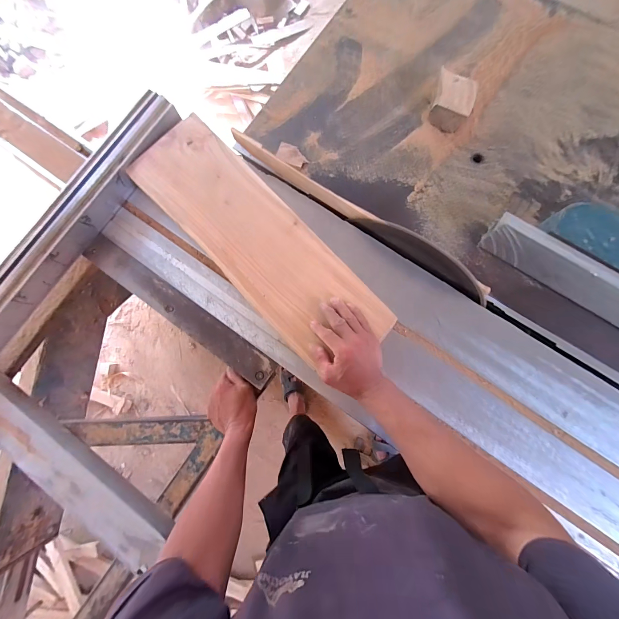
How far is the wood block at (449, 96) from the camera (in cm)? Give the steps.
Edges: (460, 75), (444, 132)
Actual size ~ 11.7 cm
Apparent size = sqrt((460 - 444)**2 + (132 - 75)**2) = 59 px
Focal length ~ 280 px
Depth = focal length * actual size / apparent size = 280 * 11.7 / 59 = 55.5 cm
